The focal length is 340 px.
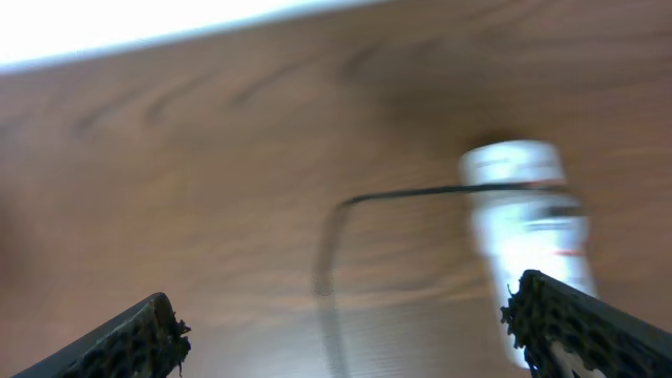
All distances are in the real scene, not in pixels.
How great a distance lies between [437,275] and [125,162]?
1.213 feet

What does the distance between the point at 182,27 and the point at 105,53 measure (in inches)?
4.10

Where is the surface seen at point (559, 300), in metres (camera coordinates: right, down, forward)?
(0.050, 0.025, 0.075)

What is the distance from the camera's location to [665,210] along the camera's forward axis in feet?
1.107

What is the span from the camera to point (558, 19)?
0.386 meters

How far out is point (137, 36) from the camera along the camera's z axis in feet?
1.392

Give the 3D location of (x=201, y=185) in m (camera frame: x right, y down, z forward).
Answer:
(-0.148, -0.002, 0.381)

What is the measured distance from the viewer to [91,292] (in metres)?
0.367

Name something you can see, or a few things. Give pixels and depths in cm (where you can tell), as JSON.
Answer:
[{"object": "socket", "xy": [525, 214], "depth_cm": 28.9}, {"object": "cable", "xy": [328, 261]}]

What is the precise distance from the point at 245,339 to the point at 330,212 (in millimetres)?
155

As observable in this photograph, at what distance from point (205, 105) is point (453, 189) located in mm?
297

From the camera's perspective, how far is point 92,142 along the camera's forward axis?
40.3 cm

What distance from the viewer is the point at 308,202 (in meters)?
0.367

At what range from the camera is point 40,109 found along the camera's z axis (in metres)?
0.418

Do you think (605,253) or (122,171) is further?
(122,171)

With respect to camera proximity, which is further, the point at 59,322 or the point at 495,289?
the point at 59,322

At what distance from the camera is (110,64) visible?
42.3 centimetres

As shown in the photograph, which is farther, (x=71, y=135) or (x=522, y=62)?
(x=71, y=135)
